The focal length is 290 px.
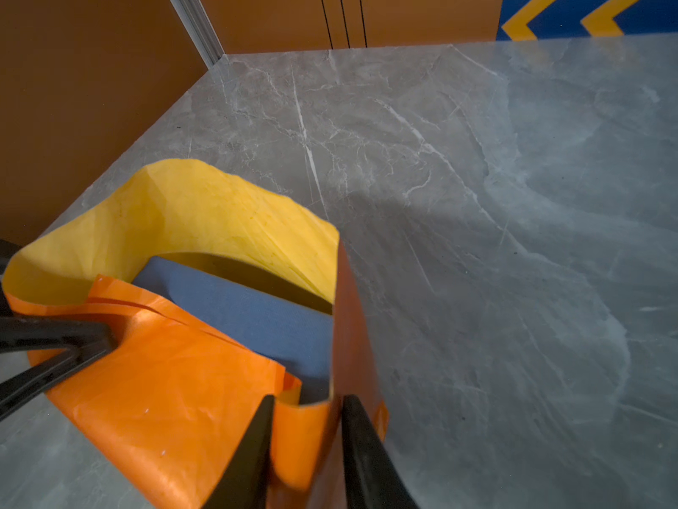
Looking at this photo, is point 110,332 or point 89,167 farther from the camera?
point 89,167

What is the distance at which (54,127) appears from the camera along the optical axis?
1.500 feet

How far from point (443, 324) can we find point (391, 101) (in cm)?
29.3

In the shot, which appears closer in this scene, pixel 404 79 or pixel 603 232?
pixel 603 232

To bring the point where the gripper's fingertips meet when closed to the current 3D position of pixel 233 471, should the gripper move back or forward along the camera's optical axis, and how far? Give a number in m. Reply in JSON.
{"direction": "back", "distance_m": 0.032}

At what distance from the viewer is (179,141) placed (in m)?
0.486

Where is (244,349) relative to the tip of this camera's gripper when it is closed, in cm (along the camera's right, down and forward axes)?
(-3.0, -1.2, 2.0)

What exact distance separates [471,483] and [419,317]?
9.9cm

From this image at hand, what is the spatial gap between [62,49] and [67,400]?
0.630 m

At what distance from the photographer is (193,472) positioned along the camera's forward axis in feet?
0.305

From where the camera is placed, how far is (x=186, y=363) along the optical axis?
115 mm

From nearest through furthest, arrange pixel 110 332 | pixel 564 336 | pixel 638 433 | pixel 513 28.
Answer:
pixel 110 332 < pixel 638 433 < pixel 564 336 < pixel 513 28

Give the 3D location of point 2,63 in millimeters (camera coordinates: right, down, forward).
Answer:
(-534, -282, 390)

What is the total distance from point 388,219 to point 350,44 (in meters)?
0.401

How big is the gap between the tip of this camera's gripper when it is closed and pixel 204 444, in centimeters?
4.1

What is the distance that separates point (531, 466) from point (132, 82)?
30.79 inches

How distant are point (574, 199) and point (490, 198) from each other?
0.198ft

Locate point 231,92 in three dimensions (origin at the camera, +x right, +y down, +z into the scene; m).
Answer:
(-0.212, -0.296, 0.533)

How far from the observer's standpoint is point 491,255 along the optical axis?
0.823 ft

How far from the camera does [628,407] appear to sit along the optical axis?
0.611 ft

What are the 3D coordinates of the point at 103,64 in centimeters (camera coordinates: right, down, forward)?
(-45.1, -33.9, 49.2)

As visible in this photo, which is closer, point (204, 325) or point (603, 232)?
point (204, 325)

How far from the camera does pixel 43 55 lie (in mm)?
425

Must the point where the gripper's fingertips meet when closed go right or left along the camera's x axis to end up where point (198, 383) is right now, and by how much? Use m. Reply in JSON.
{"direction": "left", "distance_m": 0.047}

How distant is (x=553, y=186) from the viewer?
0.271 m

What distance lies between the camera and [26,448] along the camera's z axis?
253 mm

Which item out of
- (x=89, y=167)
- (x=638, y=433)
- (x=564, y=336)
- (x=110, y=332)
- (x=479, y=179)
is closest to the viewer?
(x=110, y=332)
